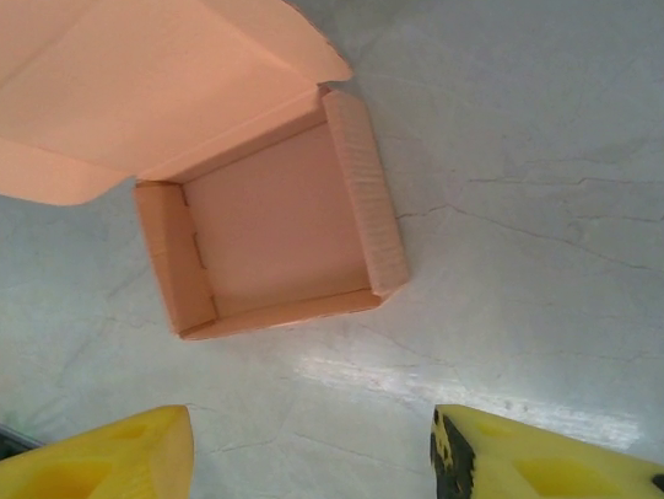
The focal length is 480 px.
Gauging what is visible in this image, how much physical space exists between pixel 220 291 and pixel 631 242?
0.239m

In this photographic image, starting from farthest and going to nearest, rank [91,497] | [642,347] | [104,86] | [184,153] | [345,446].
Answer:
[345,446], [184,153], [642,347], [104,86], [91,497]

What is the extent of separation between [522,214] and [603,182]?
0.118ft

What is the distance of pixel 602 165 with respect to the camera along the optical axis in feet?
0.717

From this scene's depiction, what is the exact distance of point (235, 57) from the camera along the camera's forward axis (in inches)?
7.81

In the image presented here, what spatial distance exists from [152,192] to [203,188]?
33mm

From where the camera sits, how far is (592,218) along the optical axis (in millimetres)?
223

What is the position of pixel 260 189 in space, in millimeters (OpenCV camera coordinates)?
(-45, -38, 304)

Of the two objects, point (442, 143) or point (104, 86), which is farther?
point (442, 143)

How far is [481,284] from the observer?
0.821ft

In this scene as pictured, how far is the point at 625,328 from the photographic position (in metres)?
0.224

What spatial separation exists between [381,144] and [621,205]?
0.383 feet

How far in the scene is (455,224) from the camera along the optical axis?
0.252 metres

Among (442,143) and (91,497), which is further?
(442,143)

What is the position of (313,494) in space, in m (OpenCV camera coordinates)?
(-0.013, 0.164, 0.322)

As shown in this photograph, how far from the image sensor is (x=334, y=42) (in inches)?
10.52

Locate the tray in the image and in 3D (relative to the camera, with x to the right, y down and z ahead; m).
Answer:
(271, 229), at (-0.038, -0.013, 0.304)

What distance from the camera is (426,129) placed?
25.1 cm
